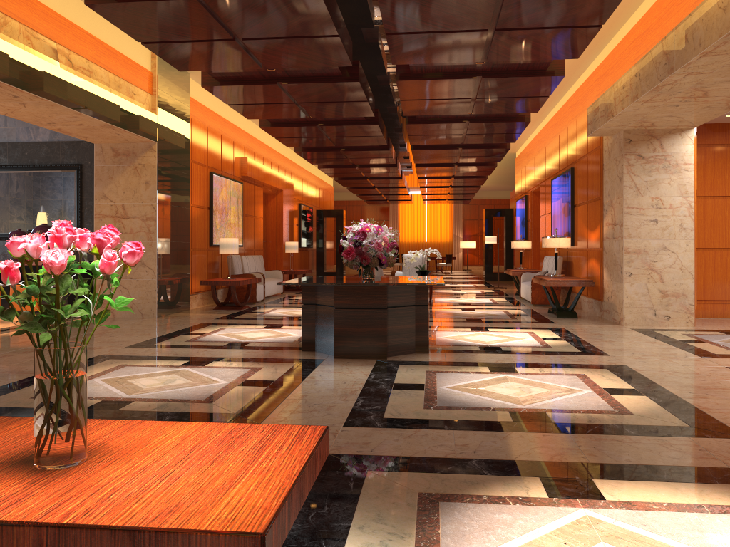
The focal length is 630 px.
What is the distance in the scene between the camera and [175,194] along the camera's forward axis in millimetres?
10506

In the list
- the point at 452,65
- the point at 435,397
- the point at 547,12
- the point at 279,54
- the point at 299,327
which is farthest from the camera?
the point at 299,327

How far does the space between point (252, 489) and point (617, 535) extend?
1.61 meters

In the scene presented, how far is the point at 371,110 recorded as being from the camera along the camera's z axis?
396 inches

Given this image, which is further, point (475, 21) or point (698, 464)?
point (475, 21)

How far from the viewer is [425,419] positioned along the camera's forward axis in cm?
393

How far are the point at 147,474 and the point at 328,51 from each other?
624 centimetres

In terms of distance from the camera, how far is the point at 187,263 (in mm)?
11054

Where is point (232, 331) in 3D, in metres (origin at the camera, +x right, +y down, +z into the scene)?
(-1.71, 1.08, 8.19)

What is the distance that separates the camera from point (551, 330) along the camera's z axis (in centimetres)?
827

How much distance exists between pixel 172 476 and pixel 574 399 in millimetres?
3625

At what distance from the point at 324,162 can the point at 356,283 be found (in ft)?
33.8

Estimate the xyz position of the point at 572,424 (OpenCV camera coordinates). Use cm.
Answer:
(126, 107, 383)

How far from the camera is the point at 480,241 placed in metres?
33.3

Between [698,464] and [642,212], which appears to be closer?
[698,464]

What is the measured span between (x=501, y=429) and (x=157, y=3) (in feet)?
15.3

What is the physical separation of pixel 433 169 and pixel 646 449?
14.3 m

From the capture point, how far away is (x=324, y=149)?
14.2 meters

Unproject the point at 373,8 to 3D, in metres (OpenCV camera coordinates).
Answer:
(0.11, -3.08, 8.10)

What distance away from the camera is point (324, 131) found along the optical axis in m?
12.0

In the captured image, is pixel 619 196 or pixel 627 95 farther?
pixel 619 196

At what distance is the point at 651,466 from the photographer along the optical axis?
3084 millimetres

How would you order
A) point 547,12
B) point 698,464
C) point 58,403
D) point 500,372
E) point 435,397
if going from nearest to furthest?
point 58,403
point 698,464
point 435,397
point 500,372
point 547,12
